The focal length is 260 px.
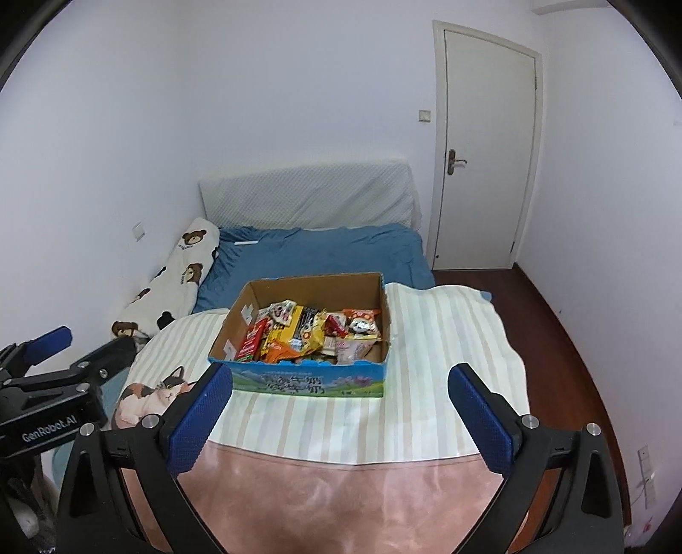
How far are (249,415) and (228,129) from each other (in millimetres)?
1698

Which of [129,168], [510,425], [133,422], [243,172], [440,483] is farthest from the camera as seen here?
[243,172]

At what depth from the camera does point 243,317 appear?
594 mm

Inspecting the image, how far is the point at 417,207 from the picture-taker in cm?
163.9

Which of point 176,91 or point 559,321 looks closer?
point 176,91

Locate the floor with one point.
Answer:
(567, 341)

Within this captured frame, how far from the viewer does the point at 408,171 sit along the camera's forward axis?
1499mm

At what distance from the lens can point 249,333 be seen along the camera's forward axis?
1.971ft

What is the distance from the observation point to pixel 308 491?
12.95 inches

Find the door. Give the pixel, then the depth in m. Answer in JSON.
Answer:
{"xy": [486, 149], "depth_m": 1.380}

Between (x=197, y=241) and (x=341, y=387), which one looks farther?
(x=197, y=241)

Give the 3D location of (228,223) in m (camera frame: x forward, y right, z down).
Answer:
(1.757, -0.793, -0.455)

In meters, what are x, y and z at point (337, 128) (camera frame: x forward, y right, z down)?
(1.417, 0.002, -0.976)

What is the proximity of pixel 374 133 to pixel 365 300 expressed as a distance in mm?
1270

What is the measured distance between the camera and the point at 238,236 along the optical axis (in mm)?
1683

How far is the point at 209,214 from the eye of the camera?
1723mm

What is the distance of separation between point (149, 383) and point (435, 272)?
1958 mm

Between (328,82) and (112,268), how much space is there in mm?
1569

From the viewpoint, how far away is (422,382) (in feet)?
1.486
